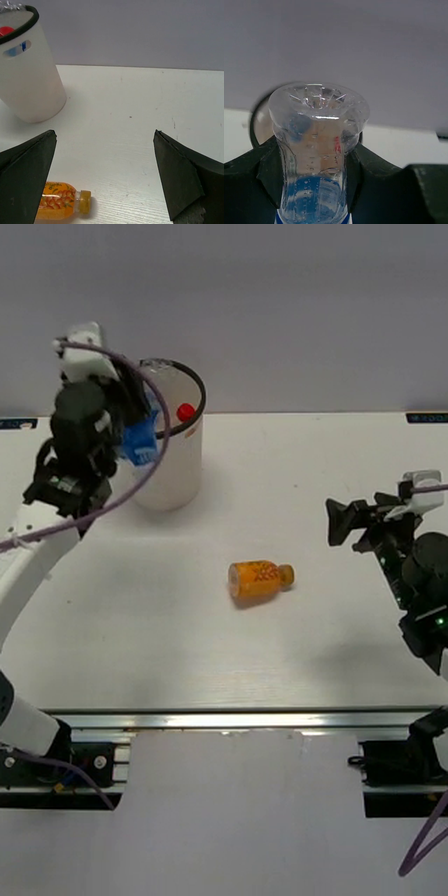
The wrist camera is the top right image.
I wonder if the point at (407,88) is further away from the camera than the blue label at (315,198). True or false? true
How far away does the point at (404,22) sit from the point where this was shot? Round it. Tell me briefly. Depth: 41 centimeters.
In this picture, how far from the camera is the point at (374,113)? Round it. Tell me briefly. Maybe 64 centimeters.
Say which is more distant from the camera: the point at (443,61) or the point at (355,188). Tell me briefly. The point at (443,61) is farther.
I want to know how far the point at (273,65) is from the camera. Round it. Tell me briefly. The point at (273,65) sits about 46 centimeters away.
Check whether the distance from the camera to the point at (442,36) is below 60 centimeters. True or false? true
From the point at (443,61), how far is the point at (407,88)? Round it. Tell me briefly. The distance is about 11 centimeters.
